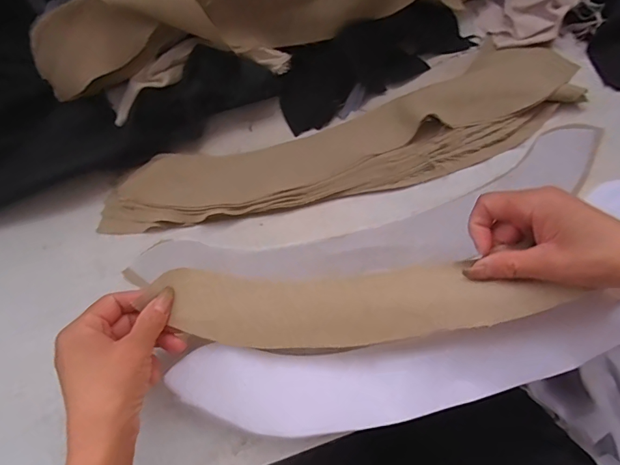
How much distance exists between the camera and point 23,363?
36.6cm

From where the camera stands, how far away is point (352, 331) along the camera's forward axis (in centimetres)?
31.3

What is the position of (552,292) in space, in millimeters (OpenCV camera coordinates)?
(167, 41, 285)

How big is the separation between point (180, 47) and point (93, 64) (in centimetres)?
8.4

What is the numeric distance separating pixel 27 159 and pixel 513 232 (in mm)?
460

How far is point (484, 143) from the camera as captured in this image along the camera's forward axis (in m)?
0.417

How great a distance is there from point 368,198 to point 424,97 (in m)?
0.122

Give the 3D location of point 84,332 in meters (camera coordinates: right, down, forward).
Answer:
(-0.153, 0.068, 0.280)

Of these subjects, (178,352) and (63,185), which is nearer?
(178,352)

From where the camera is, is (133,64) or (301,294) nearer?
(301,294)

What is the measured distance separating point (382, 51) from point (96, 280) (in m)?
0.371

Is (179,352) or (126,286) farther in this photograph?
(126,286)

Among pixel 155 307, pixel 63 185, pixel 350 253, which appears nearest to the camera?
pixel 155 307

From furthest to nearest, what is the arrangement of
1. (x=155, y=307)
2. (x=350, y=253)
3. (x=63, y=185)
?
(x=63, y=185) → (x=350, y=253) → (x=155, y=307)

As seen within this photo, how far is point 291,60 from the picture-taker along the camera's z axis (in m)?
0.440

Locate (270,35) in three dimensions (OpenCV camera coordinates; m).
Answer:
(-0.040, -0.201, 0.421)

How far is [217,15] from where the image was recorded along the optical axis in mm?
379

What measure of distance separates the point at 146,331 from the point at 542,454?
14.42 inches

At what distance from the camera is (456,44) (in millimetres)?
469

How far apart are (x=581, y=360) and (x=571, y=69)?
12.44 inches

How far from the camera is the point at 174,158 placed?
41.5cm

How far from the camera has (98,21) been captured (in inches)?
14.77

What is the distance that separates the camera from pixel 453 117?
1.362 feet
